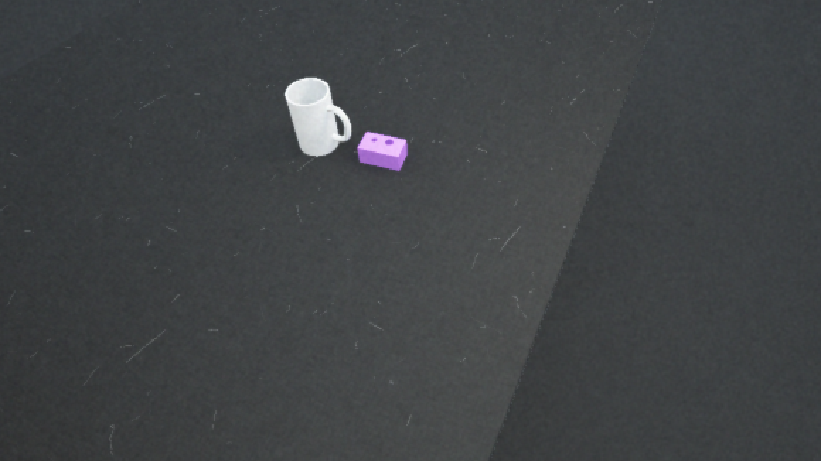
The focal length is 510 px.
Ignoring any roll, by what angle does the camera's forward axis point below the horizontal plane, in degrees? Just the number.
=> 54
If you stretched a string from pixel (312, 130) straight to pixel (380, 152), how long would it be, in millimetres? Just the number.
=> 111
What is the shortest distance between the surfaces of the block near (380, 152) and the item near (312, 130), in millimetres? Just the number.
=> 18
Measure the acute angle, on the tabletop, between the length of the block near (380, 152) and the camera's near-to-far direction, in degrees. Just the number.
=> 69
